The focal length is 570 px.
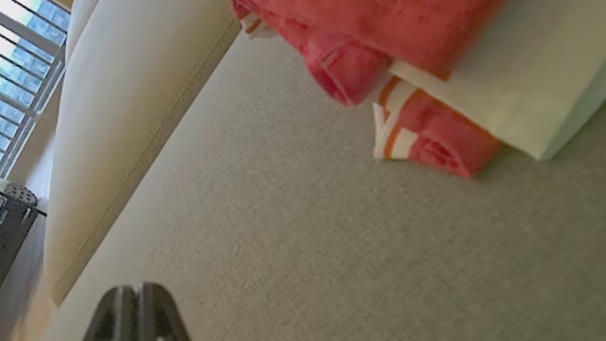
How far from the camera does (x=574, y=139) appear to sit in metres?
0.188

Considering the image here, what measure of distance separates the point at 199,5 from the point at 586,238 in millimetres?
580

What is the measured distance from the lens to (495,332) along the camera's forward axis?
17.4 cm

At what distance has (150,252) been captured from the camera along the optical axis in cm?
35.5

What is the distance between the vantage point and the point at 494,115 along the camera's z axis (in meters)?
0.195

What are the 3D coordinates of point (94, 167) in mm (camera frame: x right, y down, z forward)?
(-269, -9, 726)

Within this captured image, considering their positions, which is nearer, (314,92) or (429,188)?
(429,188)

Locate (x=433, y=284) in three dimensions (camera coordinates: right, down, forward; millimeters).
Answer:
(39, 36, 193)

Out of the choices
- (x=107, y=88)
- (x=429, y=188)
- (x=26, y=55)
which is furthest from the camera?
(x=26, y=55)

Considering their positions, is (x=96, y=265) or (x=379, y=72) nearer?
(x=379, y=72)

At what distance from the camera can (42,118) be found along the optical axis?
12.750 feet

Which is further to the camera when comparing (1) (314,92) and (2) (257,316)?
(1) (314,92)

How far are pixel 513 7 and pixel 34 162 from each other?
4.090m

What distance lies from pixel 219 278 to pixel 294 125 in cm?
8.2

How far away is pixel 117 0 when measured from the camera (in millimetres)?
1221

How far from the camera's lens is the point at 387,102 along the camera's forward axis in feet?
0.733

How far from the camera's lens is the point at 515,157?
0.198 meters

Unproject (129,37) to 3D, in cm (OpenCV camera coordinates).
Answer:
(-27.1, -21.4, 90.8)

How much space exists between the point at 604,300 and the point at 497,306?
0.083ft

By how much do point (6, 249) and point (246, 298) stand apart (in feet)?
9.848

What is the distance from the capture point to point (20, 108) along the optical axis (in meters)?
3.976

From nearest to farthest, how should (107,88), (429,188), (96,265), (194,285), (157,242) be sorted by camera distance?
(429,188) < (194,285) < (157,242) < (96,265) < (107,88)

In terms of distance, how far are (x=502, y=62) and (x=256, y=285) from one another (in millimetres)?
122
